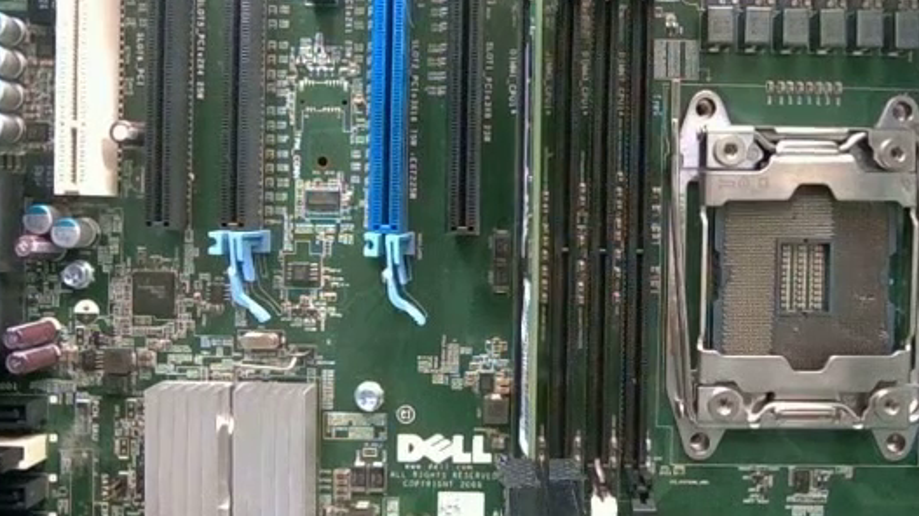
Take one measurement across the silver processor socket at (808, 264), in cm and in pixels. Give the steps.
True span ≈ 8.3 cm
Edges: (805, 428), (811, 128)
Apparent span = √((811 − 805)² + (428 − 128)²) = 300 px
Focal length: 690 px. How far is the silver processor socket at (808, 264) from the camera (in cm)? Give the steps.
Depth = focal length × true span ÷ apparent span = 690 × 8.3 ÷ 300 = 19.1 cm
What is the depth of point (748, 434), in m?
0.193
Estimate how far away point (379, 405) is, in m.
0.192
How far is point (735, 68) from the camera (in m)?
0.193
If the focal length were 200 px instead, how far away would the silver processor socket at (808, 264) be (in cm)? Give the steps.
Depth = focal length × true span ÷ apparent span = 200 × 8.3 ÷ 300 = 5.5 cm
